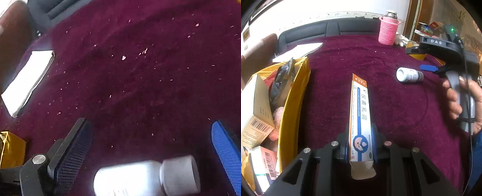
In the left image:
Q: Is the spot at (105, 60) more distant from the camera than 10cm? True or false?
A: true
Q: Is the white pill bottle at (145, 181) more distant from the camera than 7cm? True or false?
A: true
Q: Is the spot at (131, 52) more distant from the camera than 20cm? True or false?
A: true
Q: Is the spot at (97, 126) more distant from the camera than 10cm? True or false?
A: true
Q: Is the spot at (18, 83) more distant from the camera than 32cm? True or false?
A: true
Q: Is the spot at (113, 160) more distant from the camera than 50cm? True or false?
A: false
